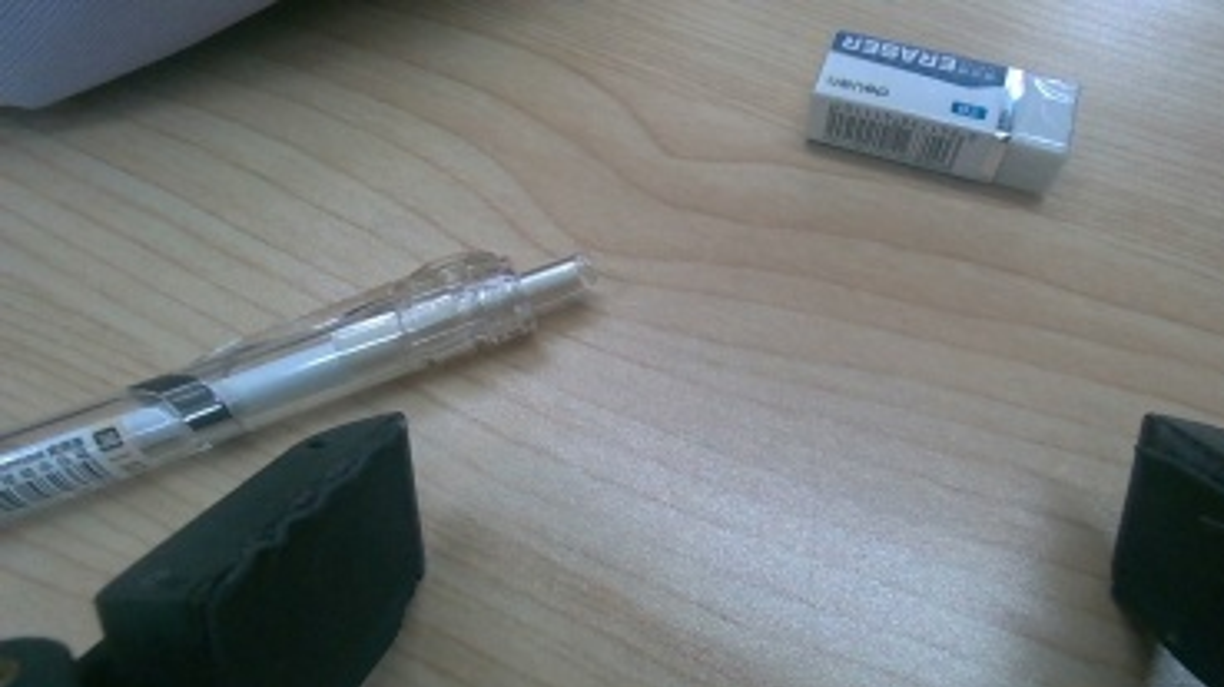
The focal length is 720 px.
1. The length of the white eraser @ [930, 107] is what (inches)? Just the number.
1.7
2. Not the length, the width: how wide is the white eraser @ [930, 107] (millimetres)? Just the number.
19
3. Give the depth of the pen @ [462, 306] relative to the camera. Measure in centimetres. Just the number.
10.5
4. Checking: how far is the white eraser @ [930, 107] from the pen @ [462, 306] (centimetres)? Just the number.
8.3
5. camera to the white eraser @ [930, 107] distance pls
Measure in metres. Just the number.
0.120
